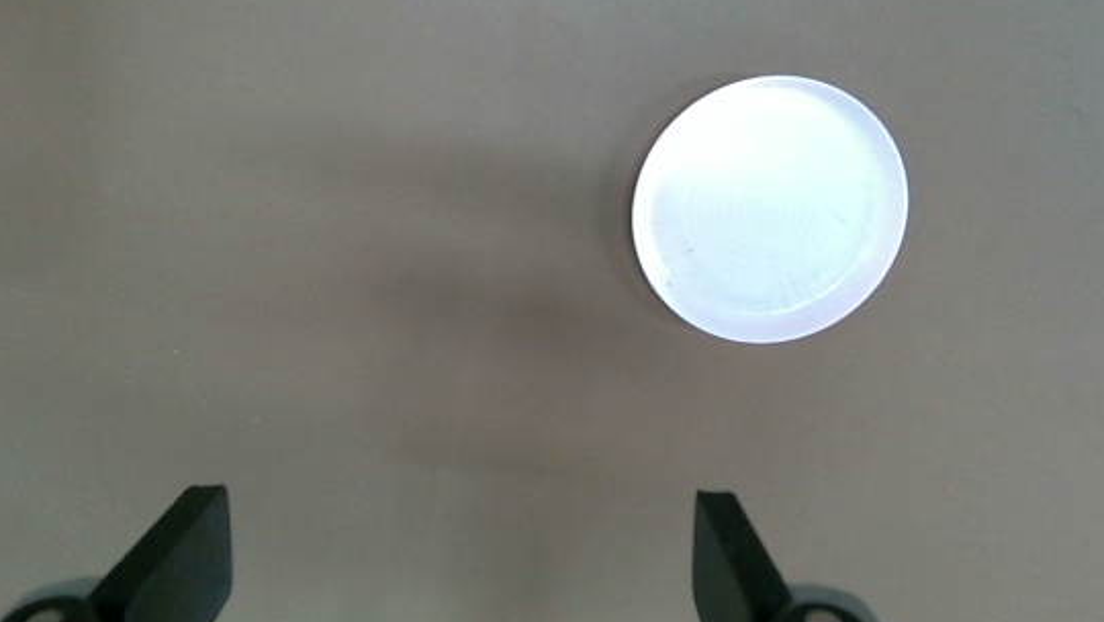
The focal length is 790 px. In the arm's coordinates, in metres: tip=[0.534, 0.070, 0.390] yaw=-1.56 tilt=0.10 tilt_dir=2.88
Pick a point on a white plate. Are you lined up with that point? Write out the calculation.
White plate: at (769, 209)
Where the gripper would land: (516, 187)
Error right in the picture ≈ 0.174 m
Error up in the picture ≈ -0.017 m
Picture right, in the arm's axes = (cos(yaw), sin(yaw)) = (cos(-1.56), sin(-1.56)) = (0.011, -1.000)
Picture up, in the arm's axes = (-sin(yaw), cos(yaw)) = (1.000, 0.011)
Move = error right * picture right + error up * picture up = 0.174 * (0.011, -1.000) + (-0.017) * (1.000, 0.011) = (-0.015, -0.174) m
New position = tip + move = (0.534, 0.070) + (-0.015, -0.174) = (0.519, -0.104) m
Length of the move = sqrt((-0.015)^2 + (-0.174)^2) = 0.175 m
Lined up (within 0.02 m)? 0.175 >= 0.02, so no
